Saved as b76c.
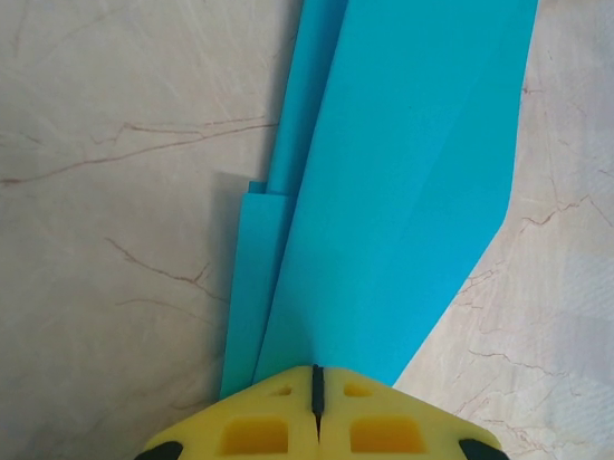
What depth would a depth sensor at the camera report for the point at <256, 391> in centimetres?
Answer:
7.8
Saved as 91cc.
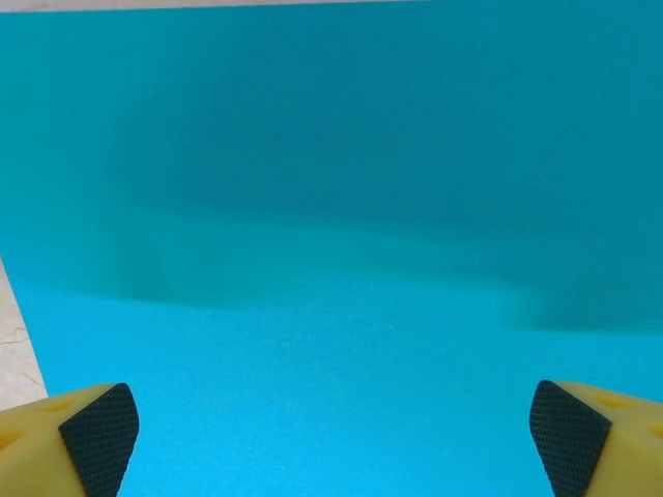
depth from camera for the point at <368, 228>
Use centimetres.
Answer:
10.3
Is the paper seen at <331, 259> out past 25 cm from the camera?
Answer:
no
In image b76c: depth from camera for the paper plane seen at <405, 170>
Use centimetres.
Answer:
9.9
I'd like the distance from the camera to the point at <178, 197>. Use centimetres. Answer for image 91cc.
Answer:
10.4
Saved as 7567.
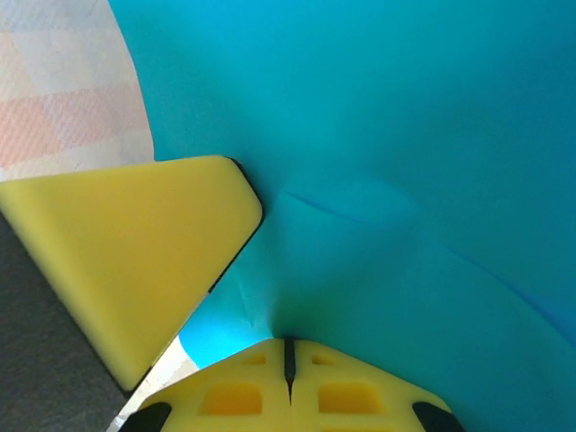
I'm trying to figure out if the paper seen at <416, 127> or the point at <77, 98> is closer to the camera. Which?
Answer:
paper seen at <416, 127>
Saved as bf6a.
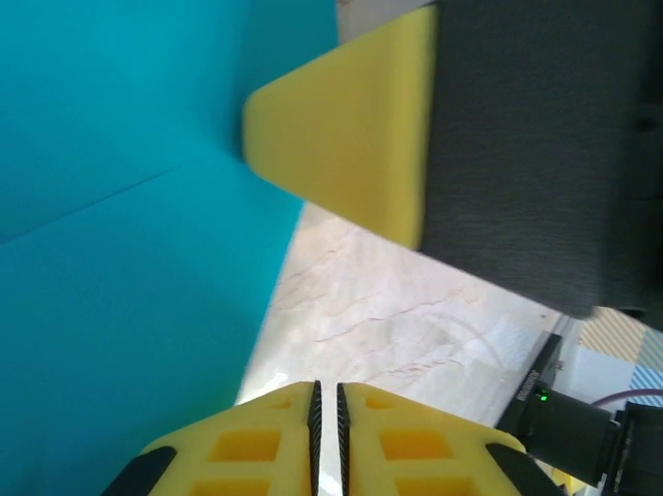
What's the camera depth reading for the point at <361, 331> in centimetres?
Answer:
13.6
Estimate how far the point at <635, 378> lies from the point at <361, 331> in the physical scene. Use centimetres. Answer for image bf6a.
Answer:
65.5
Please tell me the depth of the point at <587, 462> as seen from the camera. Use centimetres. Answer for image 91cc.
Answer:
7.4
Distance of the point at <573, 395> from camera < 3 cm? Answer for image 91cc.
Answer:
no
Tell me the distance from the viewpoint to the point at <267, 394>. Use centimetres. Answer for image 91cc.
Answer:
12.5
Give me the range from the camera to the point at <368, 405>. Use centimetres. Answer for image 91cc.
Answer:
12.3
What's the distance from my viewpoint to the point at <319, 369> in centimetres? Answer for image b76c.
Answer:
8.8
